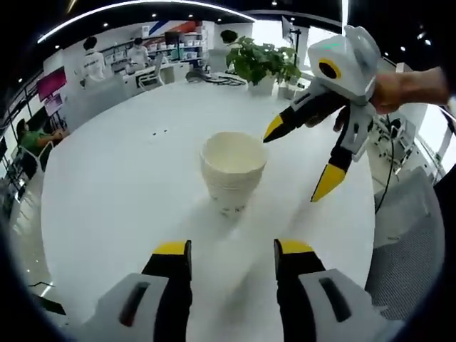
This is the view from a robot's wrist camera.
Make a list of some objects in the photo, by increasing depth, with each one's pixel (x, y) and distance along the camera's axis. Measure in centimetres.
white paper cup: [243, 186]; 15.4 cm
green potted plant: [260, 65]; 57.4 cm
white chair: [147, 82]; 200.0 cm

